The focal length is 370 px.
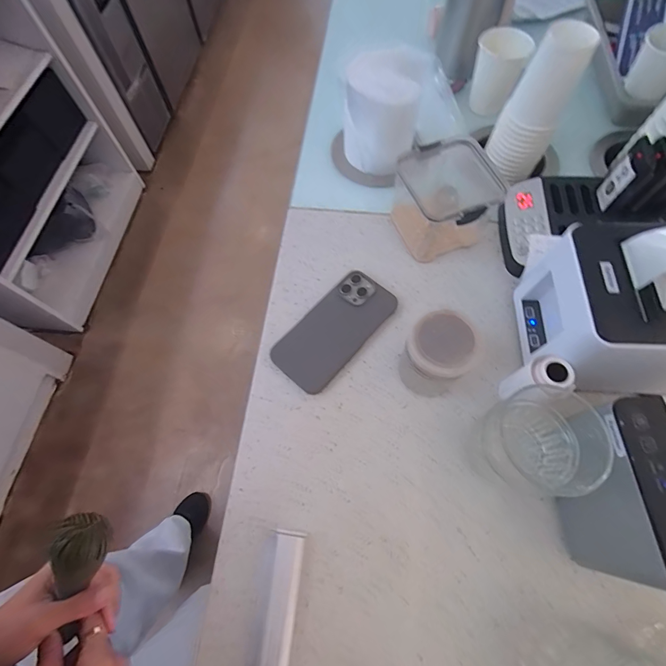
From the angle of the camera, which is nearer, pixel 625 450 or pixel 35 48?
pixel 625 450

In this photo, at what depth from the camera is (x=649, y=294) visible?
1.056 feet

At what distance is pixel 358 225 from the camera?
0.518m

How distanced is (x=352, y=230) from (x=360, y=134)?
5.45 inches

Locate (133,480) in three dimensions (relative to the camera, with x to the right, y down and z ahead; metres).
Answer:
(-0.614, 0.453, 1.125)

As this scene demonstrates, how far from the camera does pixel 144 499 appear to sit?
108.3 centimetres

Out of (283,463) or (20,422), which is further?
(20,422)

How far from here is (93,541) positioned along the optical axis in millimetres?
290

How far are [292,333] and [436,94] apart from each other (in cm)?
45.1

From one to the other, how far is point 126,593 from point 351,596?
0.581 metres

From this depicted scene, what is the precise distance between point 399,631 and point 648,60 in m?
0.779

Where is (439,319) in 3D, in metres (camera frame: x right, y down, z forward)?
(0.104, -0.013, 0.356)

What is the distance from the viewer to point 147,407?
1228 mm

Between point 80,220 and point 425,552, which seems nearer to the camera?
point 425,552

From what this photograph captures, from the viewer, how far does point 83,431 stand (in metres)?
1.173

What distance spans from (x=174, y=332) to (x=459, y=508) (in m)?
1.190

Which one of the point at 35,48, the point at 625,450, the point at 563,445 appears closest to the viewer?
the point at 625,450

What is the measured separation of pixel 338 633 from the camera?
1.094ft

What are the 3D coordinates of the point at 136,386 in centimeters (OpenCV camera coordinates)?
(-66.7, 18.2, 124.0)

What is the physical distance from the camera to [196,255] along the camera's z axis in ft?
4.782

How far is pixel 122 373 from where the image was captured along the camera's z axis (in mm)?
1247

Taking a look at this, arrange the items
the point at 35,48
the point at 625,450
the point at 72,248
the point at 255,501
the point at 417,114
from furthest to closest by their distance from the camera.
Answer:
the point at 72,248
the point at 35,48
the point at 417,114
the point at 255,501
the point at 625,450

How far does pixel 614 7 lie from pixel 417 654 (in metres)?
1.020
